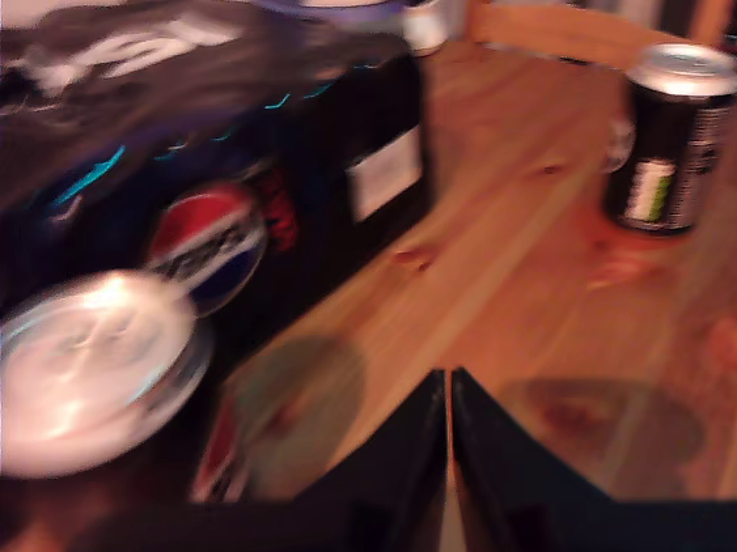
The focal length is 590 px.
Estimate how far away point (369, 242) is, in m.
0.37
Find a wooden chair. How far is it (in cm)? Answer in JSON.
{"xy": [589, 24], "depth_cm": 74.3}
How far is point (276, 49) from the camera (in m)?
0.35
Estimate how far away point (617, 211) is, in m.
0.41
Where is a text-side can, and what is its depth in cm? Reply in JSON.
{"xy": [668, 141], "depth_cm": 35.5}
